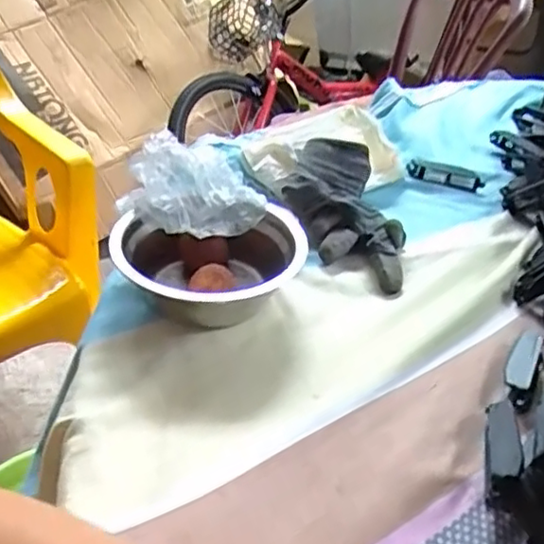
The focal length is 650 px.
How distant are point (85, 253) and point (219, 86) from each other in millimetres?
1101

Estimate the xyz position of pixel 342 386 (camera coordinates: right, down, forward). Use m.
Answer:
(0.045, 0.073, 0.420)

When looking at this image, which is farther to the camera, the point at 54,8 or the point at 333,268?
the point at 54,8

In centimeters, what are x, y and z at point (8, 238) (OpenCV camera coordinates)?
(-51.1, -6.4, 125.2)

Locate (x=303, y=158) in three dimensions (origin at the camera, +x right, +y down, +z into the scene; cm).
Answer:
(2.9, -10.4, 59.8)

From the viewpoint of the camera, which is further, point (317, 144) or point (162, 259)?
point (317, 144)

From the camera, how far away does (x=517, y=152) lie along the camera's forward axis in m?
0.729

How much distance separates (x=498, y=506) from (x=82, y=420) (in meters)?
0.237

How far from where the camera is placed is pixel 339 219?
1.811 feet

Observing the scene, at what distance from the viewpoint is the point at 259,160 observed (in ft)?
2.020

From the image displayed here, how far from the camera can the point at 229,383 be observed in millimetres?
421

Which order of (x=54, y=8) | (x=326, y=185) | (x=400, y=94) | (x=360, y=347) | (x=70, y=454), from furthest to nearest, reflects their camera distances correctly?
(x=54, y=8) → (x=400, y=94) → (x=326, y=185) → (x=360, y=347) → (x=70, y=454)

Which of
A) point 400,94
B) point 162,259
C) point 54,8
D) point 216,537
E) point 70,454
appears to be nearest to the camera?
point 216,537

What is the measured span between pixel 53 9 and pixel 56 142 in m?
1.255

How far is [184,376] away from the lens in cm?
42.3

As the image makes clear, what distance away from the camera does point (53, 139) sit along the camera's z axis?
1.212 meters

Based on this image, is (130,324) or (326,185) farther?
(326,185)

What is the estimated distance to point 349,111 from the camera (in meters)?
0.691

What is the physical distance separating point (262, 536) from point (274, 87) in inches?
83.02

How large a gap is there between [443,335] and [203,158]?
0.224 metres

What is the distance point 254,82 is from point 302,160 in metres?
1.736

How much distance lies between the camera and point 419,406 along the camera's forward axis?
0.414 m

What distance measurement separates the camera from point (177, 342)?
0.446m
